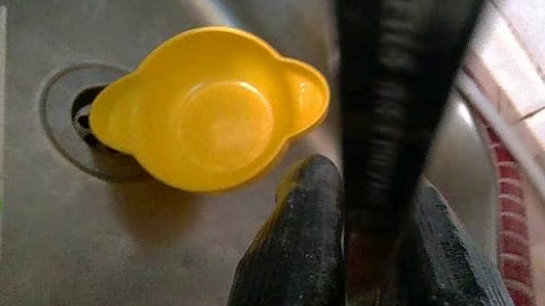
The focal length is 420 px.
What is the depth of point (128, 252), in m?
0.248
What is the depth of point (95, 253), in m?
0.236
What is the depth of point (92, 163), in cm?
25.5
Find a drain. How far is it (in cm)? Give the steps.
Position in the image: (69, 94)
Edge pixels: (78, 66), (99, 177)
Size in pixels = sqrt((99 - 78)^2 + (177 - 66)^2) = 113 px
Actual size: about 7.4 cm
Distance = focal length * actual size / size in pixels = 420 * 7.4 / 113 = 27.5 cm
